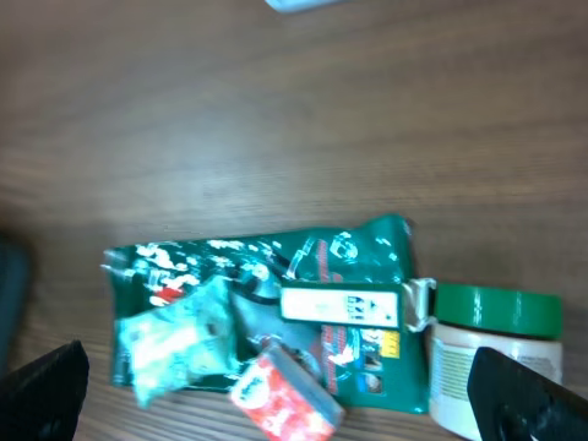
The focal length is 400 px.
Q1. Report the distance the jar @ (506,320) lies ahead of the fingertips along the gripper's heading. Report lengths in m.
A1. 0.096 m.

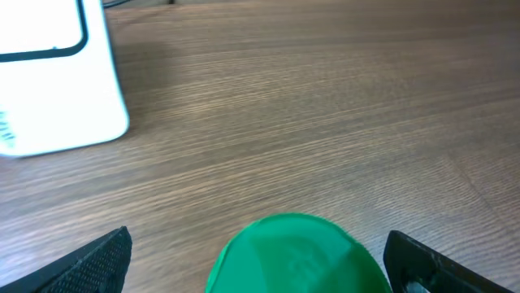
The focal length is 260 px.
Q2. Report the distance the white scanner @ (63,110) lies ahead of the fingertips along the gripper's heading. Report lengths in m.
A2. 0.090 m.

